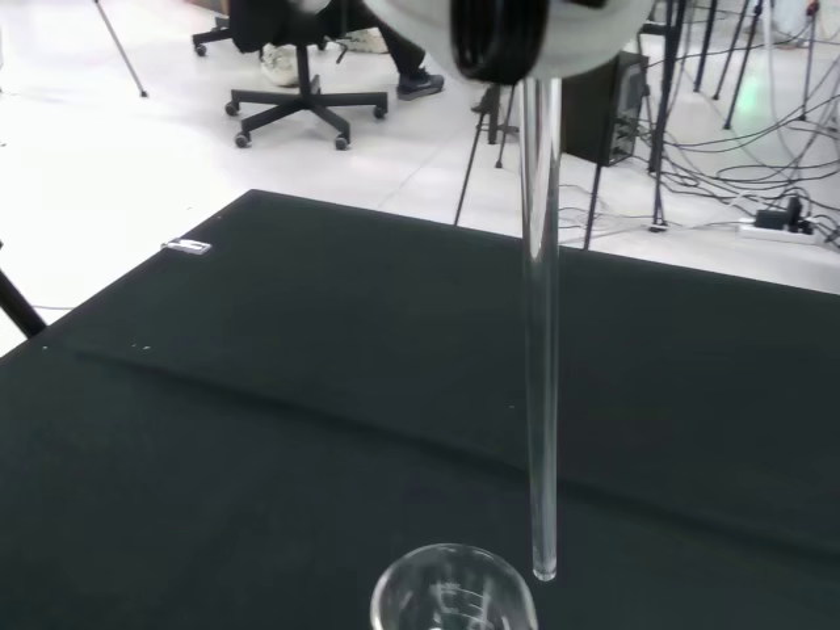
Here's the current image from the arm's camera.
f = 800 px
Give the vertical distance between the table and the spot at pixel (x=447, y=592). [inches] 2.7
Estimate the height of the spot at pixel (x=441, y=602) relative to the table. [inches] 2.5
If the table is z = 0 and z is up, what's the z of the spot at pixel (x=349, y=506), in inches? 0.0
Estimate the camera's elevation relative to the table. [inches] 14.9
